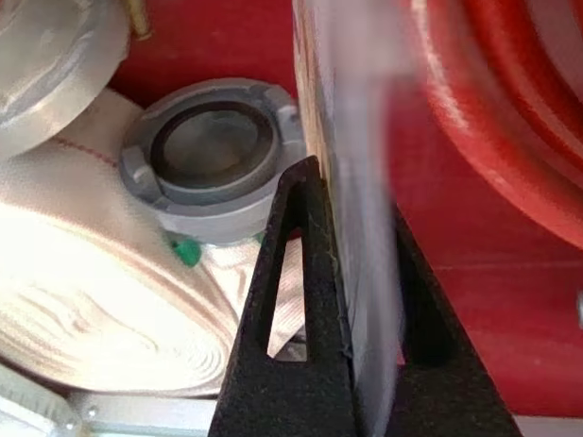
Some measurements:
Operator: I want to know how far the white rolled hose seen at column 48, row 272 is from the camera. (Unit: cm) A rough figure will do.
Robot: Close to 34 centimetres.
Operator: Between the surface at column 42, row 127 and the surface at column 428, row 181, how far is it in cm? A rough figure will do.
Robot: I'd say 27 centimetres.
